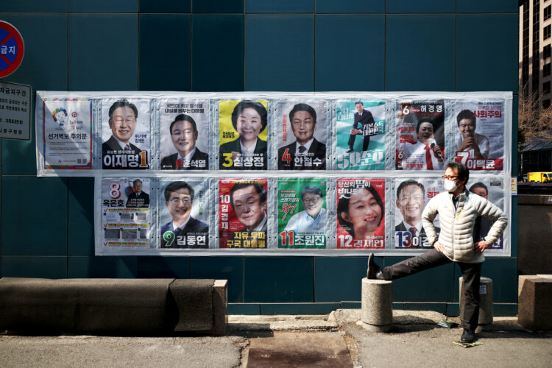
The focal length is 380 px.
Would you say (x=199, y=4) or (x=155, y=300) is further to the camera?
(x=199, y=4)

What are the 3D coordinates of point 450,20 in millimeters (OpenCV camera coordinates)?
(2860, -2691, 6207)

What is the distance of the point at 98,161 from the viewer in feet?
20.4

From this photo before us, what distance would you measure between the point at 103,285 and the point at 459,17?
6894mm

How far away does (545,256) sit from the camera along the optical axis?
7066mm

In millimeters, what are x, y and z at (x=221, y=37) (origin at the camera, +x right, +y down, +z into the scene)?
(-899, -2396, 6195)

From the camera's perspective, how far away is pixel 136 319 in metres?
5.20

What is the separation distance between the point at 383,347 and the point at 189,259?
3.24 m

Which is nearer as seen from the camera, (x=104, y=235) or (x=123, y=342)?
(x=123, y=342)

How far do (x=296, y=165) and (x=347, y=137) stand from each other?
0.96 meters

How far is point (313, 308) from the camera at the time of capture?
6.22 meters

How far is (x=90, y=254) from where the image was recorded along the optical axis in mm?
6246

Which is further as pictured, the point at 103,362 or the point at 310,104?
the point at 310,104

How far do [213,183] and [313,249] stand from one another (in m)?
1.98

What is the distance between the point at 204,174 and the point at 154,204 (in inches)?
38.0

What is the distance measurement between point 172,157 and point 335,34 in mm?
3364

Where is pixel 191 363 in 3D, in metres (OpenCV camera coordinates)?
(-1.00, 2.14, 4.50)

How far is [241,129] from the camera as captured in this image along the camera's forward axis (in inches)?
244

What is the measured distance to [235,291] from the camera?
245 inches

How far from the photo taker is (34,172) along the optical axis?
6238 mm

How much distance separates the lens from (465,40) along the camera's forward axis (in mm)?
6223
